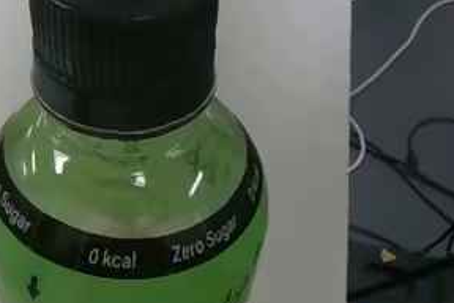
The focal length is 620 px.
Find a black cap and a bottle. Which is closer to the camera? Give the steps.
Black cap: pixel (126, 29), depth ~ 8.9 cm
Bottle: pixel (123, 235), depth ~ 10.9 cm
Compare the depths: 8.9 < 10.9
Closer: black cap
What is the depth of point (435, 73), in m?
1.565
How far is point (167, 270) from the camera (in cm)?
11.1
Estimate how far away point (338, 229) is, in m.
0.322
